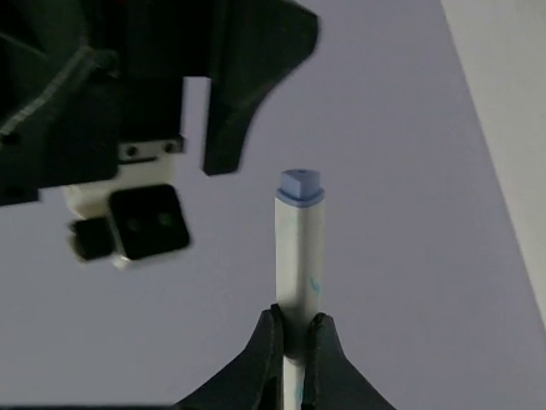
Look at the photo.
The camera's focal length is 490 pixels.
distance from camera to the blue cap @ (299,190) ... 11.8 cm
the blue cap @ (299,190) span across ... 1.0 cm
